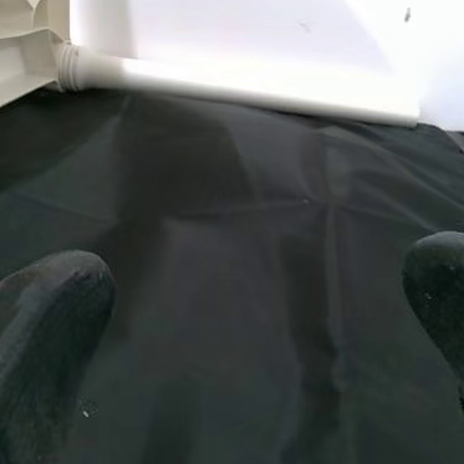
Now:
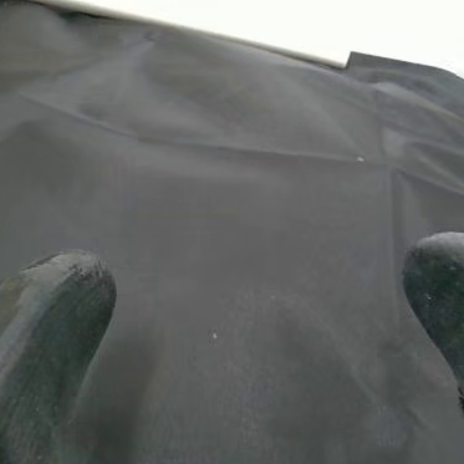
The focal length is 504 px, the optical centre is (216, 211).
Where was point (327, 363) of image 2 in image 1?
[289, 372]
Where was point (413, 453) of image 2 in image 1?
[358, 433]
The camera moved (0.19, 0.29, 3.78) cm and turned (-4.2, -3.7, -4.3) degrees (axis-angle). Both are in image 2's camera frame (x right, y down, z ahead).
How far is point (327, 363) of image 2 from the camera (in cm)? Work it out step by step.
In image 1: (289, 372)
Lens distortion: small
Without the rotation = (289, 372) rotated by (4.2, 3.7, 4.3) degrees = (310, 340)
Parallax in y = 340 - 363 = -23 px
Pixels from centre = 340 - 211 = 129 px
Depth = (focal length * move down - pixels from centre * move ahead) / parallax = (504 * 0.29 - 129 * 3.78) / (-23) = (146.16 - 487.62) / (-23) = -341.46 / (-23) = 14.8 cm
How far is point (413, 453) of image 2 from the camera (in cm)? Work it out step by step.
In image 1: (358, 433)
Lens distortion: small
Without the rotation = (358, 433) rotated by (4.2, 3.7, 4.3) degrees = (373, 405)
Parallax in y = 405 - 453 = -48 px
Pixels from centre = 405 - 211 = 194 px
Depth = (focal length * move down - pixels from centre * move ahead) / parallax = (504 * 0.29 - 194 * 3.78) / (-48) = (146.16 - 733.32) / (-48) = -587.16 / (-48) = 12.2 cm
